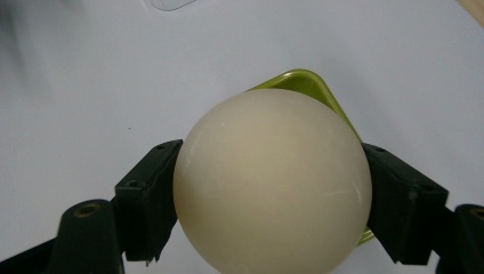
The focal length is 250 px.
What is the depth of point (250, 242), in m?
0.07
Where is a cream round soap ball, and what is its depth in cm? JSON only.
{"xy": [273, 183], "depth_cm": 7.3}
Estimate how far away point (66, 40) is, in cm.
26.1
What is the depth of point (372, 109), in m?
0.21
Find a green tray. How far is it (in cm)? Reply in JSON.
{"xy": [299, 80], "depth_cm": 19.1}
